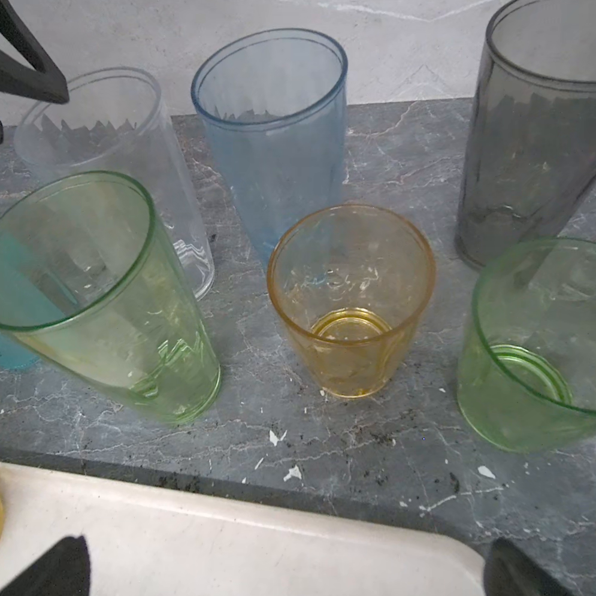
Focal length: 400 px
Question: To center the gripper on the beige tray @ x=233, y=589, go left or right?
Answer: left

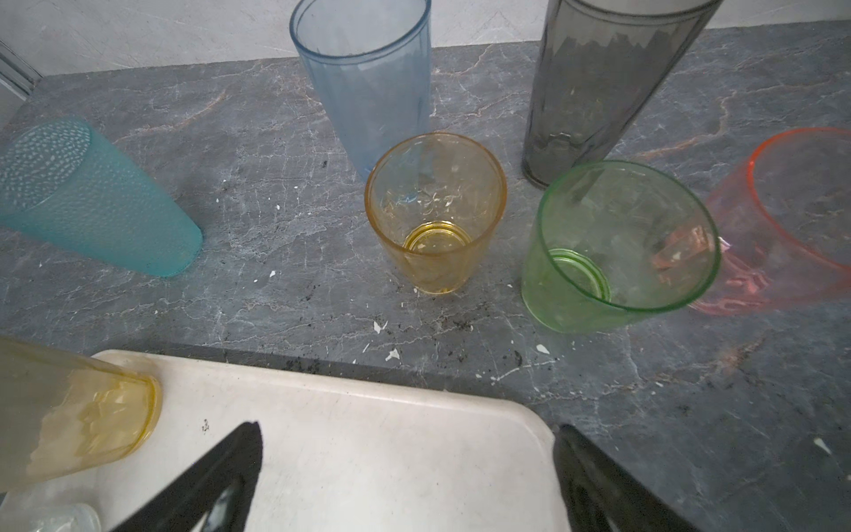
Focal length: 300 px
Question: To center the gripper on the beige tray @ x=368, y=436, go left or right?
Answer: left

